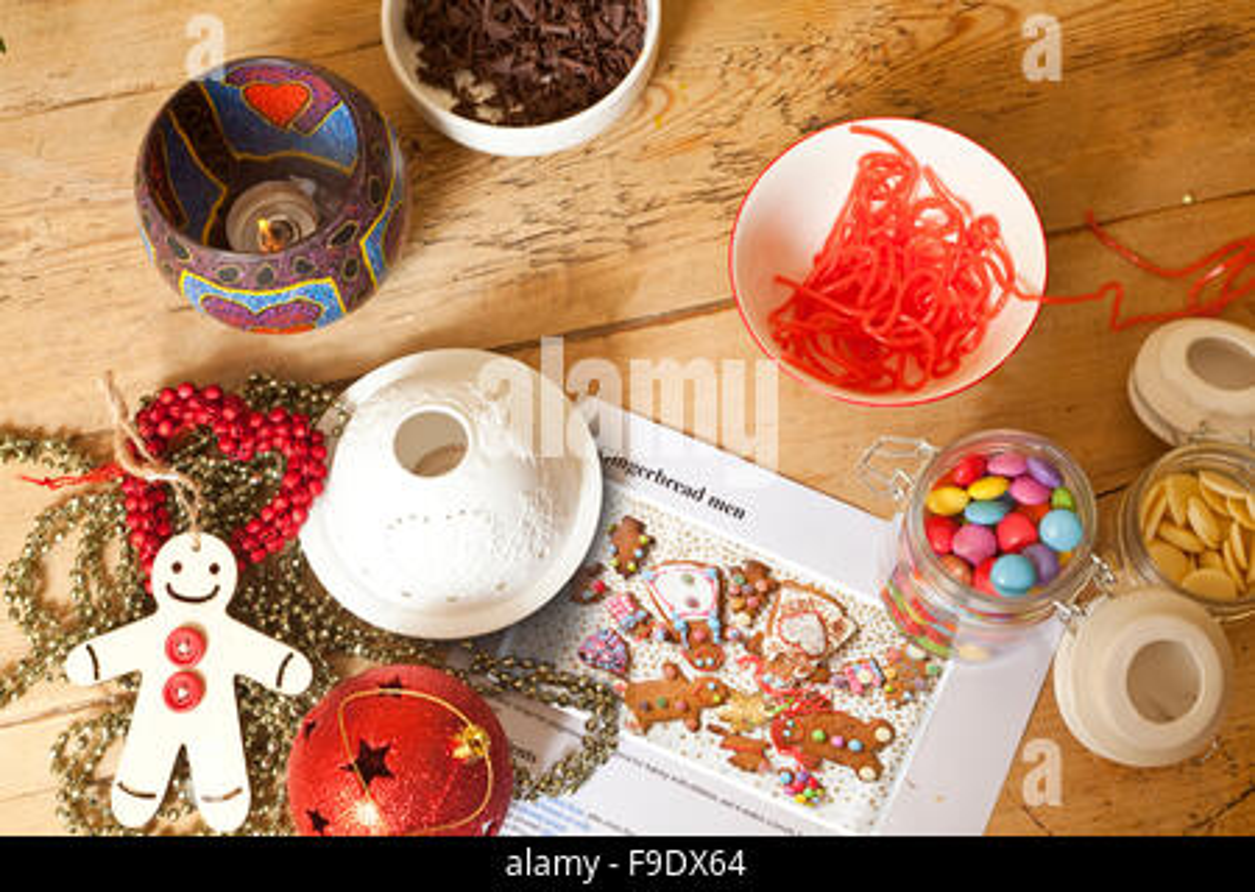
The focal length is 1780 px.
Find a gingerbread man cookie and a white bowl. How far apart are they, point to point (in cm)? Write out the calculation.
Gingerbread man cookie: at (188, 684), depth ≈ 59.3 cm
White bowl: at (812, 216), depth ≈ 61.2 cm
Gap across the image ≈ 26.4 cm
Depth gap = 61.2 − 59.3 = 1.9 cm
Distance = √(gap across the image² + depth gap²) = √(26.4² + 1.9²) = 26.5 cm
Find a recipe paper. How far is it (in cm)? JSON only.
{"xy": [690, 762], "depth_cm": 60.3}
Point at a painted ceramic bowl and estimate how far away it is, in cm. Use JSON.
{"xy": [271, 196], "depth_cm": 61.9}
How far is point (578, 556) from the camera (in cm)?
60.0
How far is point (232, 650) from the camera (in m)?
0.595
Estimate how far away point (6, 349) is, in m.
0.632
